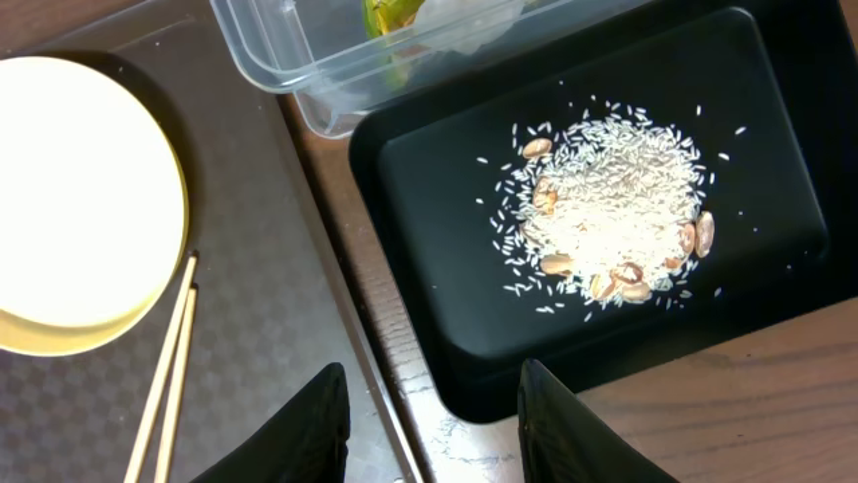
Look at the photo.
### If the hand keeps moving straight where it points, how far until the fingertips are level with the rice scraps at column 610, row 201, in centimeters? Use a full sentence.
The forward distance from the fingertips along the gripper's axis to the rice scraps at column 610, row 201 is 18.2 centimeters.

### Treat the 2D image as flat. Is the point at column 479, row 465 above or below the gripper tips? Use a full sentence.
The point at column 479, row 465 appears below the gripper tips in the 2D image.

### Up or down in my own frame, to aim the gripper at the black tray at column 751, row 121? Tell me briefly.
It's up in the gripper's frame.

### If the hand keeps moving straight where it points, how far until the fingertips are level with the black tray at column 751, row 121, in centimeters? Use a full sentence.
The forward distance from the fingertips along the gripper's axis to the black tray at column 751, row 121 is 20.4 centimeters.

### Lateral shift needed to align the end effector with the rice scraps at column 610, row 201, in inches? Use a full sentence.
Measured sideways from the fingers, the position of the rice scraps at column 610, row 201 is 4.4 inches right.

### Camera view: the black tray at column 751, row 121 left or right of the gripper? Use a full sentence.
Relative to the gripper, the black tray at column 751, row 121 is on the right.

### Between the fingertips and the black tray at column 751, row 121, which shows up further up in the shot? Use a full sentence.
The black tray at column 751, row 121 is further up in the shot.

